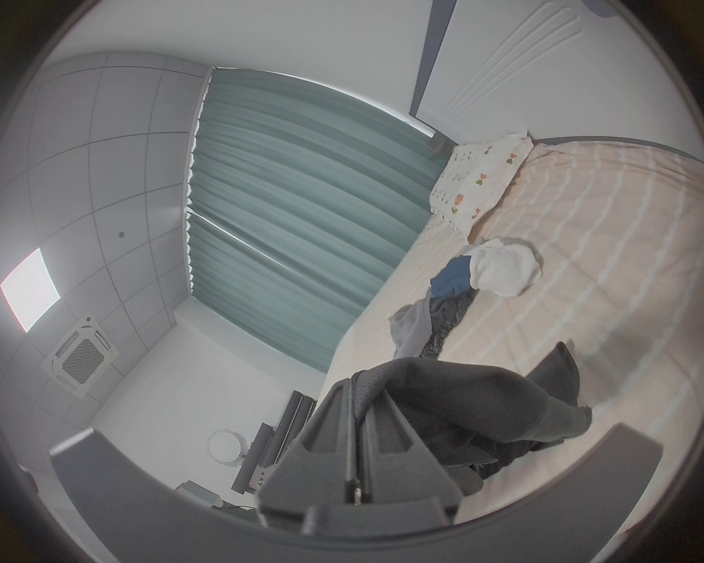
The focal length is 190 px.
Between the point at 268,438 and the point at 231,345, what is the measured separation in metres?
1.51

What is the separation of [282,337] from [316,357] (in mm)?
611

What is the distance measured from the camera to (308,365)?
9.922 ft

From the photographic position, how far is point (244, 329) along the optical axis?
2890 mm

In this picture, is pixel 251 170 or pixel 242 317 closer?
pixel 251 170

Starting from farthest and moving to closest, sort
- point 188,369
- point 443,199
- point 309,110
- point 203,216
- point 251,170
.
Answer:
1. point 188,369
2. point 203,216
3. point 251,170
4. point 309,110
5. point 443,199

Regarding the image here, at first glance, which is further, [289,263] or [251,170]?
[289,263]

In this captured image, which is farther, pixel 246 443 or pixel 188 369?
pixel 188 369

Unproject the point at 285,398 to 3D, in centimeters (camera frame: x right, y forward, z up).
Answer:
(-104.4, 261.9, -183.6)

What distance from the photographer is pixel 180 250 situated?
2.15 meters

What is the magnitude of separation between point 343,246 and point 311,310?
95.2 centimetres

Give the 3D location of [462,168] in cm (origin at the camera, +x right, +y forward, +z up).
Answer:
(51.4, 72.3, 52.5)

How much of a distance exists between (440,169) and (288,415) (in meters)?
3.40

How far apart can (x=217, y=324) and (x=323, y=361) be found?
187.4 centimetres

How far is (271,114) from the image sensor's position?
124.4 cm

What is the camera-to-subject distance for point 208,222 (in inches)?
76.10

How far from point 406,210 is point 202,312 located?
3.43 metres

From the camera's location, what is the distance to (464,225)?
593mm

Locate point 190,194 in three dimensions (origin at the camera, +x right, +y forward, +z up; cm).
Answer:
(-200.0, 178.0, 108.7)

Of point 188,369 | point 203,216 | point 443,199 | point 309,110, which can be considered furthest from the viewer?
point 188,369

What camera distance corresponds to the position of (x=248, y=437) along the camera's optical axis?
201.4 cm

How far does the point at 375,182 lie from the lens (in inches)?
56.55

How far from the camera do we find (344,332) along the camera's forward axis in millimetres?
2389
